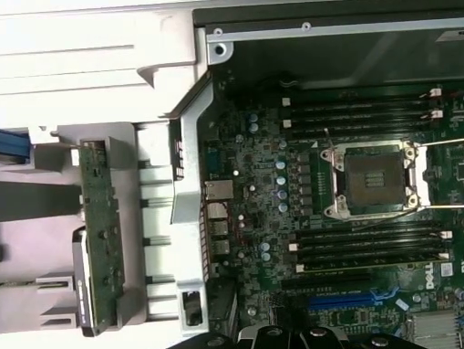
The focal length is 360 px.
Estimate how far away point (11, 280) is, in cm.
36.4
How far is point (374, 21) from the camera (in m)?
0.20
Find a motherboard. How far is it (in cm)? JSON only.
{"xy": [361, 215], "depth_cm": 35.3}
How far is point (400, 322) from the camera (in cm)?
35.8
